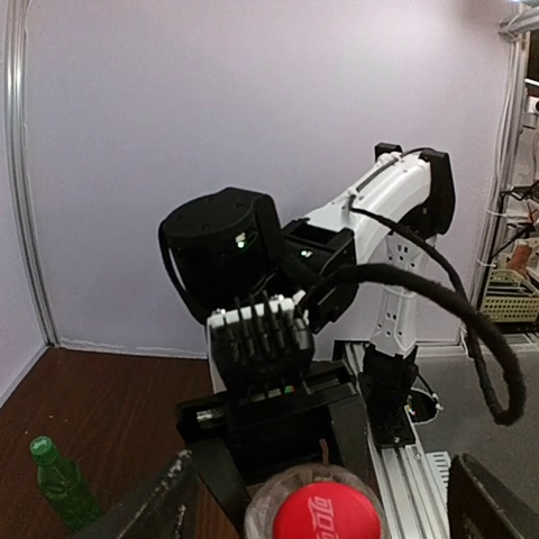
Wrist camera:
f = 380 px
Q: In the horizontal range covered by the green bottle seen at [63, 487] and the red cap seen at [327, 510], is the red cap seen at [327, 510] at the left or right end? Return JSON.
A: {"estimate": "right"}
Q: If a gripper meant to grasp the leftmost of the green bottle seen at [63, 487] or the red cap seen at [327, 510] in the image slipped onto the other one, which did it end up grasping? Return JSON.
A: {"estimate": "the red cap"}
